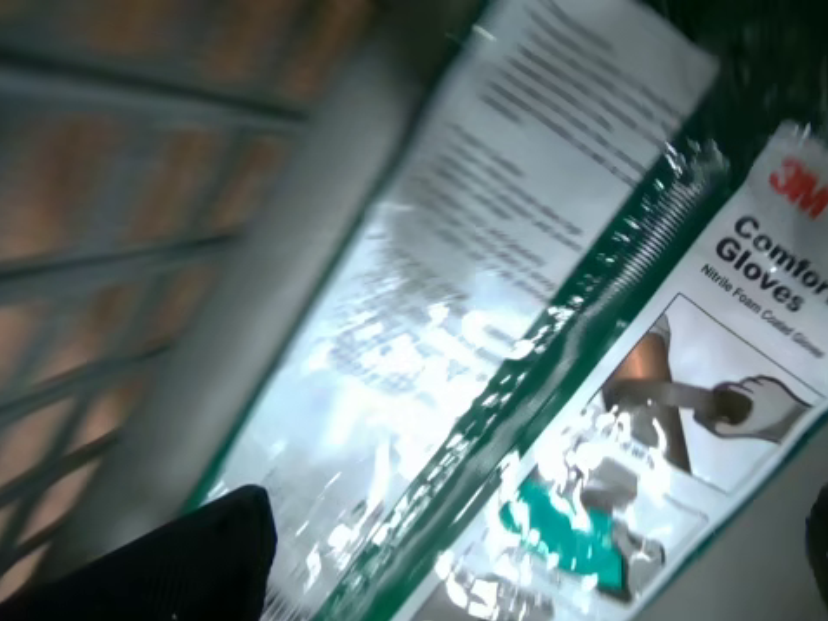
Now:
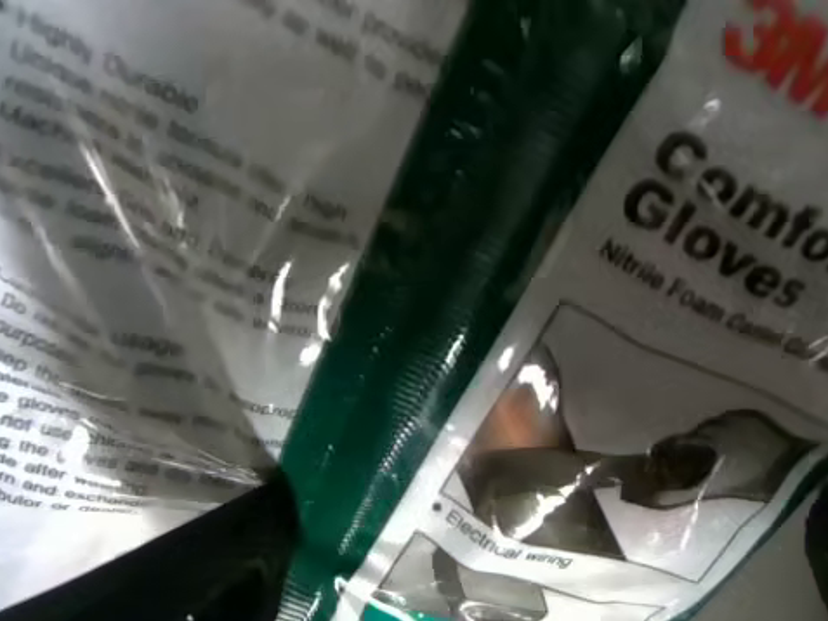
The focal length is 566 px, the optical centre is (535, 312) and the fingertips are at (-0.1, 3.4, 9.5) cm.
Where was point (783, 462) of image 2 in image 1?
[792, 416]
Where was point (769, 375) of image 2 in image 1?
[784, 354]
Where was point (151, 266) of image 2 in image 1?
[470, 249]
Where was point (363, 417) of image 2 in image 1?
[554, 350]
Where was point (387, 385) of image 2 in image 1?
[573, 331]
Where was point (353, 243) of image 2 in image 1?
[579, 249]
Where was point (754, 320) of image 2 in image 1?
[776, 315]
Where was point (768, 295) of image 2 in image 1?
[784, 302]
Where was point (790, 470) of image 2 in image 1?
[795, 422]
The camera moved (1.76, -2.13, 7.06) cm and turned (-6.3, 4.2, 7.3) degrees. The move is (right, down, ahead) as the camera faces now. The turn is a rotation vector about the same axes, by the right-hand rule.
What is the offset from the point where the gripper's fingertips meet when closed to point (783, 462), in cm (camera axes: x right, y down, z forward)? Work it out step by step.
Same point in image 1: (792, 416)
Lens distortion: small
Without the rotation = (792, 416) rotated by (6.3, -4.2, -7.3) degrees = (748, 321)
Disparity in y = 321 - 462 = -141 px
Pixels from centre = 321 - 312 = 9 px
Depth = (focal length * move down - pixels from centre * move ahead) / disparity = (566 * (-2.13) - 9 * 7.06) / (-141) = (-1205.58 - 63.54) / (-141) = -1269.12 / (-141) = 9.0 cm
Right of the camera = (x - centre x) * depth / focal length = (783 - 535) * 9.0 / 566 = 3.9 cm
Down from the camera = (y - centre y) * depth / focal length = (462 - 312) * 9.0 / 566 = 2.4 cm
Offset = (right, down, depth) - fingertips = (3.9, 2.4, 9.0) - (-0.1, 3.4, 9.5) = (4.0, -1.0, -0.5) cm
If I closed now, would that point be between the fingertips? maybe
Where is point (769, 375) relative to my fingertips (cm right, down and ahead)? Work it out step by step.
Same point in image 1: (784, 354)
Lens distortion: small
Without the rotation = (784, 354) rotated by (6.3, -4.2, -7.3) degrees = (735, 263)
Disparity in y = 263 - 375 = -112 px
Pixels from centre = 263 - 312 = -49 px
Depth = (focal length * move down - pixels from centre * move ahead) / disparity = (566 * (-2.13) - (-49) * 7.06) / (-112) = (-1205.58 - (-345.94)) / (-112) = -859.64 / (-112) = 7.7 cm
Right of the camera = (x - centre x) * depth / focal length = (769 - 535) * 7.7 / 566 = 3.2 cm
Down from the camera = (y - centre y) * depth / focal length = (375 - 312) * 7.7 / 566 = 0.9 cm
Offset = (right, down, depth) - fingertips = (3.2, 0.9, 7.7) - (-0.1, 3.4, 9.5) = (3.3, -2.5, -1.8) cm
If I closed now, would that point be between the fingertips? no
